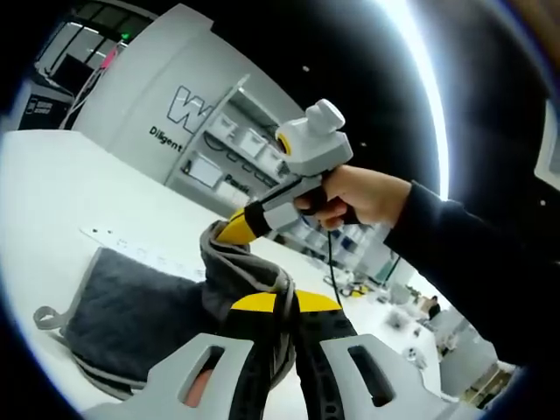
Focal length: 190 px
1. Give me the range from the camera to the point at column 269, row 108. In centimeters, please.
Estimated at 257.7 cm.
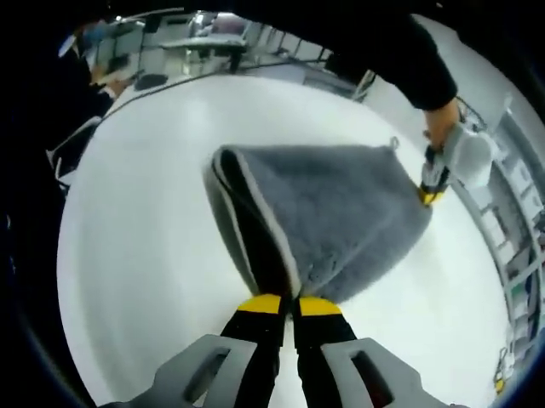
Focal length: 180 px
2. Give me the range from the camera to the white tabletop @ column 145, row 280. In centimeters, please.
Estimated at 9.7 cm.
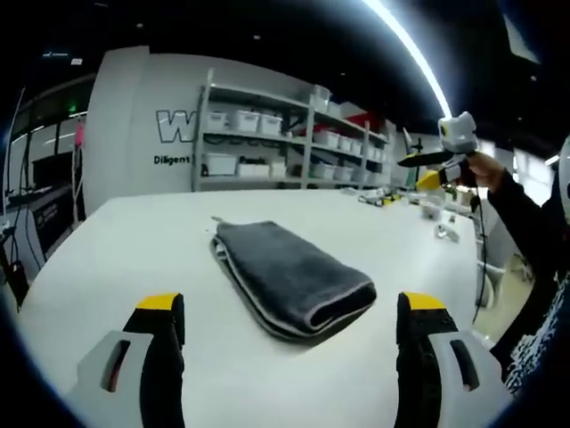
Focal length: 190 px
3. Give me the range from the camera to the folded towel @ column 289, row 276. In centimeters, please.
Estimated at 27.6 cm.
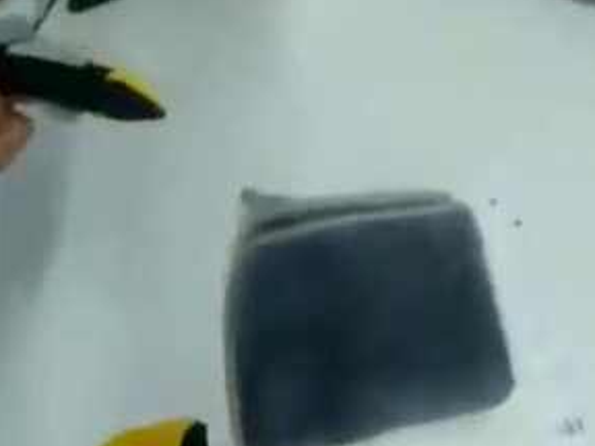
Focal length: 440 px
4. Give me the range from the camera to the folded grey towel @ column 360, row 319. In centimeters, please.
Estimated at 28.2 cm.
